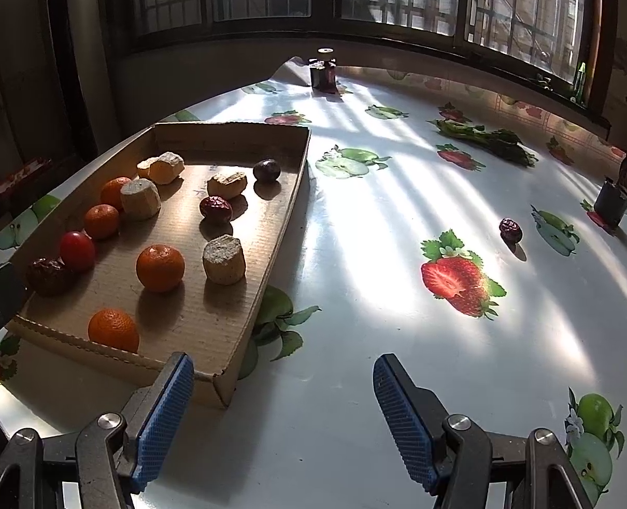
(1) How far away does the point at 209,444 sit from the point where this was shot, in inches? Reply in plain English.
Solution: The range from the camera to the point at 209,444 is 5.1in.
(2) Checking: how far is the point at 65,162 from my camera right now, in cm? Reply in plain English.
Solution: The distance from the camera to the point at 65,162 is 107.8cm.
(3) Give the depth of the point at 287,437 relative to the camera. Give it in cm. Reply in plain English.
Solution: The distance from the camera to the point at 287,437 is 13.7cm.
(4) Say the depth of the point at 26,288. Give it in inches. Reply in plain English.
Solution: The distance between the lens and the point at 26,288 is 7.0in.
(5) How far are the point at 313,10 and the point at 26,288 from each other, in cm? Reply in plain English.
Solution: As the crow flies, the point at 313,10 to the point at 26,288 is 157.1cm.
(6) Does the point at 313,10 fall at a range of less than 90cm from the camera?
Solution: no
